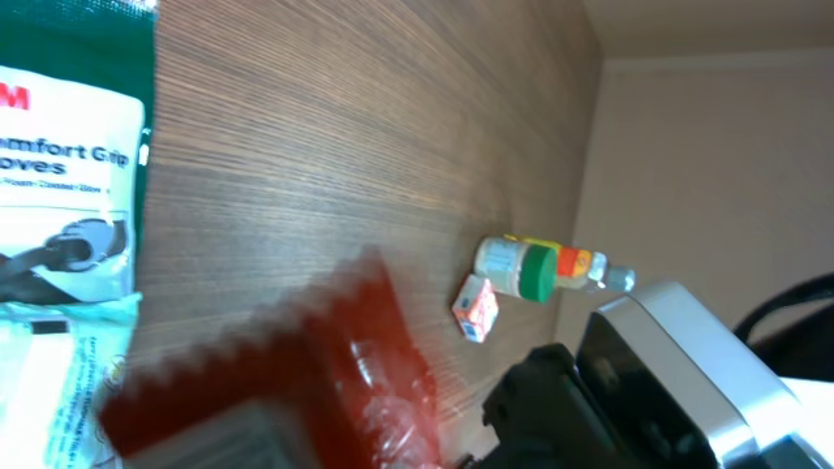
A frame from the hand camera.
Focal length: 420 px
Longest side of the jar at [516, 265] — how long? Answer in a sentence.
Answer: The true length of the jar at [516, 265], not its pixel size, is 0.092 m.
How long is it, the green lid at [537, 279]? Answer in a sentence.
Answer: Measured along its longest side, the green lid at [537, 279] is about 0.062 m.
What's the camera depth reading for the green packet at [76, 43]? Answer in a sentence.
Answer: Relative to the camera, the green packet at [76, 43] sits at a depth of 0.160 m.
How wide do my fingers need to spread to hold the jar at [516, 265]? Answer in a sentence.
Answer: For the jar at [516, 265], the width is 0.060 m.
What depth does the camera see the jar at [516, 265] at? Answer in a sentence.
Answer: In this image, the depth of the jar at [516, 265] is roughly 0.476 m.
How far is the green packet at [76, 43] located from the green lid at [537, 279]? Answer in a sentence.
Answer: The green packet at [76, 43] and the green lid at [537, 279] sit about 0.422 m from each other.
